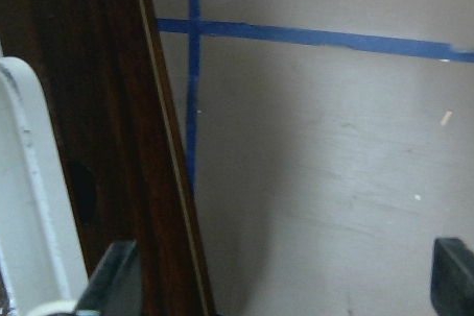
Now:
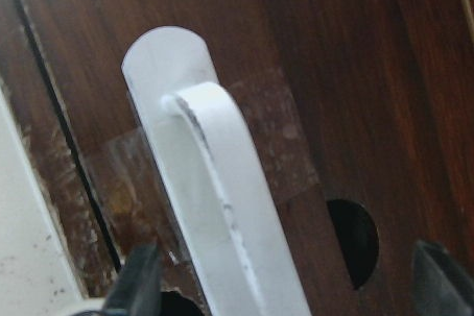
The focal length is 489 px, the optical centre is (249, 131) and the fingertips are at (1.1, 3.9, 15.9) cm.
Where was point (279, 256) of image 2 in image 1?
[56, 169]
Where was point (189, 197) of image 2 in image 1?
out of view
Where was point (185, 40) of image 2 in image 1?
out of view
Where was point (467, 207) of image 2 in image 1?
[149, 179]
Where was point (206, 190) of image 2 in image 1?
out of view
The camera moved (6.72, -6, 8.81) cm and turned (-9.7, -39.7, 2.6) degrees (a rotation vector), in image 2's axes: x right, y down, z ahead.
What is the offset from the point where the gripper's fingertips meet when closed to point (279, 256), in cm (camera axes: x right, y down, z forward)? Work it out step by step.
In image 1: (56, 169)
Lens distortion: small
With the camera's turn undone = (56, 169) rotated by (9.7, 39.7, -2.6) degrees = (410, 83)
Parallax in y = 83 - 256 = -173 px
Pixels from centre = 83 - 131 = -48 px
Depth = (focal length * move down - pixels from centre * move ahead) / parallax = (489 * (-6) - (-48) * 8.81) / (-173) = (-2934 - (-422.88)) / (-173) = -2511.12 / (-173) = 14.5 cm
Right of the camera = (x - centre x) * depth / focal length = (279 - 249) * 14.5 / 489 = 0.9 cm
Down from the camera = (y - centre y) * depth / focal length = (256 - 131) * 14.5 / 489 = 3.7 cm
From the fingertips = (right, down, depth) - fingertips = (0.9, 3.7, 14.5) - (1.1, 3.9, 15.9) = (-0.2, -0.2, -1.4) cm
Between the fingers? yes
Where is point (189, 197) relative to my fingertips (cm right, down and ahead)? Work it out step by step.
In image 1: out of view, so can't triangulate
Depth ≈ 16.2 cm
Right of the camera = (x - centre x) * depth / focal length = (189 - 249) * 16.2 / 489 = -2.0 cm
Down from the camera = (y - centre y) * depth / focal length = (197 - 131) * 16.2 / 489 = 2.2 cm
From the fingertips = (right, down, depth) - fingertips = (-2.0, 2.2, 16.2) - (1.1, 3.9, 15.9) = (-3.1, -1.7, 0.3) cm
Between the fingers? maybe
